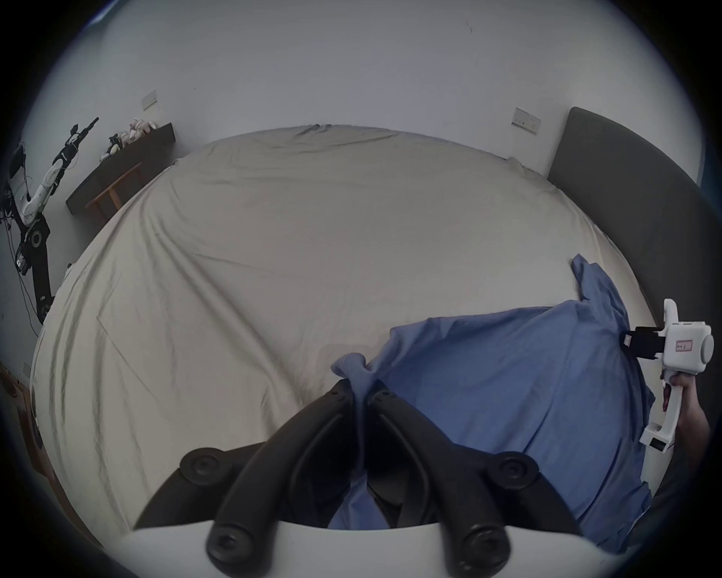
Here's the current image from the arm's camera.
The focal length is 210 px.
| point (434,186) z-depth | 42.5 cm. |
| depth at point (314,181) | 40.6 cm. |
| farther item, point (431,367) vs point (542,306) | Point (542,306). |
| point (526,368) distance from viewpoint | 16.9 cm. |
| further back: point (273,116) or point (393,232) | Point (273,116). |
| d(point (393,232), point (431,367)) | 19.8 cm. |
